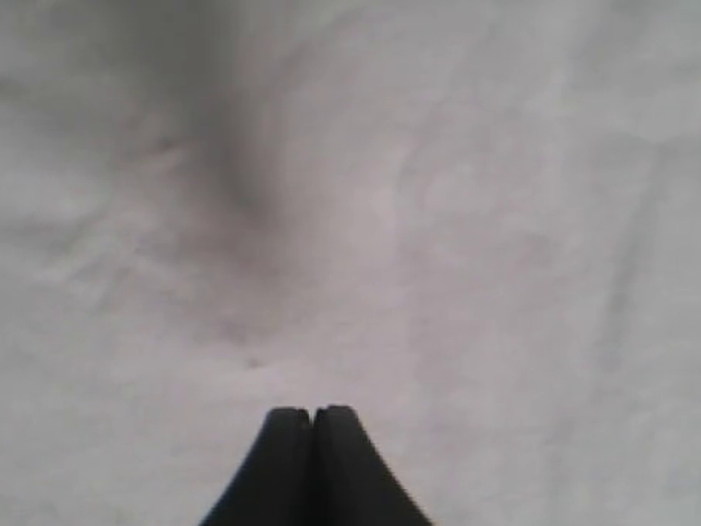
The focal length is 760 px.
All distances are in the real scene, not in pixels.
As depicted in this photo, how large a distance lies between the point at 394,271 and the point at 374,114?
0.102ft

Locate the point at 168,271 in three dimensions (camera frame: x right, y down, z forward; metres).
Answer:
(-0.037, 0.002, 0.150)

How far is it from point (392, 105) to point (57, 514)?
112 millimetres

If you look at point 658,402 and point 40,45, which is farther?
point 658,402

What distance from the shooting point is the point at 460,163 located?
147mm

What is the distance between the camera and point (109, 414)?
0.157m

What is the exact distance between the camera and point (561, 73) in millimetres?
144

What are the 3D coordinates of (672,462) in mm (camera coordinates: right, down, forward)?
(67, 42, 164)

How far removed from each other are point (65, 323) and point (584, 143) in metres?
0.108

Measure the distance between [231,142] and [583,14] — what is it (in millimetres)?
69

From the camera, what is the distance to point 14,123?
14.1 cm

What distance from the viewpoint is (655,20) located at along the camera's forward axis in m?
0.142

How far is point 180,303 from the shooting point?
0.152 metres

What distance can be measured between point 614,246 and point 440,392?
0.148ft

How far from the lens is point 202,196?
147 mm

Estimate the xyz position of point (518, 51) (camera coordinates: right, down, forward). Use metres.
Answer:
(0.031, -0.039, 0.142)

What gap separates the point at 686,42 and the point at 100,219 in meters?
0.115

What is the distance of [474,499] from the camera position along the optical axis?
16.5cm

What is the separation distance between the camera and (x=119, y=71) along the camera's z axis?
140 mm
